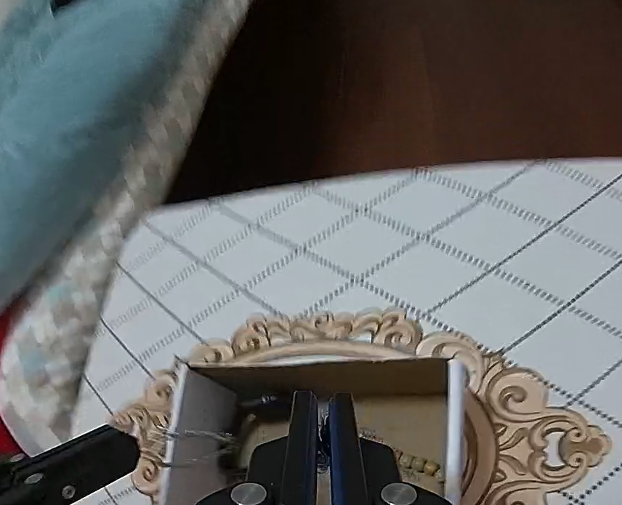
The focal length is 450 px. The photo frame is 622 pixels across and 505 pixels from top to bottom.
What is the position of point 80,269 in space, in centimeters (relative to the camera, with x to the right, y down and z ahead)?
(-28.4, 1.6, 50.1)

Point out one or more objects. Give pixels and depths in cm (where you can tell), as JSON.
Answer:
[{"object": "box", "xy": [325, 378], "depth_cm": 27.7}, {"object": "thin silver strand", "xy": [217, 436]}]

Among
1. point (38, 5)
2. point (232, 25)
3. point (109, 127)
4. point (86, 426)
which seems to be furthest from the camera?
point (38, 5)

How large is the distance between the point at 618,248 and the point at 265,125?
110.3 centimetres

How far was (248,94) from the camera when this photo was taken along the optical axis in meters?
1.383

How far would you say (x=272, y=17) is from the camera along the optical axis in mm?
1650

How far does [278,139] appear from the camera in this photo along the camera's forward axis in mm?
1205

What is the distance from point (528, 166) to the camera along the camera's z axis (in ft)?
1.153

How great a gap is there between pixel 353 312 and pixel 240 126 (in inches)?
42.47

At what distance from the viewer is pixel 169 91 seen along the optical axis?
666 millimetres

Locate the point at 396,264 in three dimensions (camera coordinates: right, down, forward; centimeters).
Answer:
(6.8, 0.9, 35.3)

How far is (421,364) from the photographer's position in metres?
0.238

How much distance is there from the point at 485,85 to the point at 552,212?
0.862m

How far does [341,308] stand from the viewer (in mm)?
351

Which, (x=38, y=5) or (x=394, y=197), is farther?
(x=38, y=5)

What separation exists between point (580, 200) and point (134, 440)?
35.3cm

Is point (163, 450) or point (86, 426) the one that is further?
point (86, 426)

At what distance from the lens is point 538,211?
32.7 cm
